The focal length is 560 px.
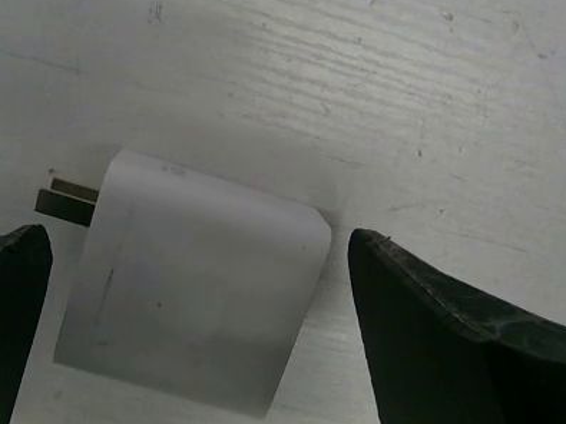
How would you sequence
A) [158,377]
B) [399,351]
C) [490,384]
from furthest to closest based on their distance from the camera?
[158,377] → [399,351] → [490,384]

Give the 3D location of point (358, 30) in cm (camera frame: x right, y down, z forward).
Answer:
(2.0, -4.9, 15.2)

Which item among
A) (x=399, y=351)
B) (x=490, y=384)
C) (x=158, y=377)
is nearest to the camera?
(x=490, y=384)

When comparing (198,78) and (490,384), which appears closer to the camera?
(490,384)

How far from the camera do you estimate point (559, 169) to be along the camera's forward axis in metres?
0.171

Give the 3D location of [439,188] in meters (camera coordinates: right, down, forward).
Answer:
(0.044, -0.007, 0.167)

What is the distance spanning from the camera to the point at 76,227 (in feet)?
0.511

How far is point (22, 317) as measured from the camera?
0.129 metres

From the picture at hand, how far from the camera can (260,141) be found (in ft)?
0.513

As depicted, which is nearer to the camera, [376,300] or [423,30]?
[376,300]

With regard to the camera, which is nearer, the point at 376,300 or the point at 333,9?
the point at 376,300

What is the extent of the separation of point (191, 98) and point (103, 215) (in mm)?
45

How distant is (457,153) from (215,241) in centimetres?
7.8

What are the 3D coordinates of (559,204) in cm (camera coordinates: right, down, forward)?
(8.0, -0.3, 17.4)

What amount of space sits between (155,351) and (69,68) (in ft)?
0.254

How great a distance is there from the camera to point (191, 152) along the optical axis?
0.155 metres

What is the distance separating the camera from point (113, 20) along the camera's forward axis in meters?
0.143

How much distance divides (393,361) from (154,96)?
0.293ft

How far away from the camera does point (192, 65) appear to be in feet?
0.487

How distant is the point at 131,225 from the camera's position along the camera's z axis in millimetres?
125

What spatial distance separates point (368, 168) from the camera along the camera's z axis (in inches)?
6.40

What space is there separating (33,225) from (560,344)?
0.120 metres

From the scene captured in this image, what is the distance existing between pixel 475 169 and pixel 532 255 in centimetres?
3.3
